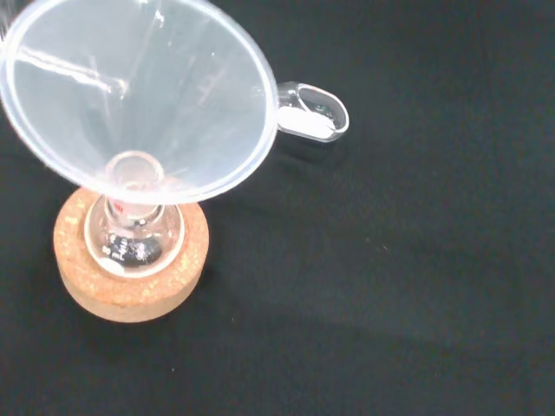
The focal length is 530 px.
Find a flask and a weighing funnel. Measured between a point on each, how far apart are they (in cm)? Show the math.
Flask: pixel (134, 241), depth: about 26.3 cm
Weighing funnel: pixel (314, 110), depth: about 38.3 cm
Gap in the image plane: about 13.0 cm
Depth gap = 38.3 - 26.3 = 12.0 cm
Total distance = sqrt(gap in the image plane^2 + depth gap^2) = sqrt(13.0^2 + 12.0^2) = 17.7 cm
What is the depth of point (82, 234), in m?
0.271
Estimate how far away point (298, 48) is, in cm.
42.3
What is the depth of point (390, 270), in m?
0.349
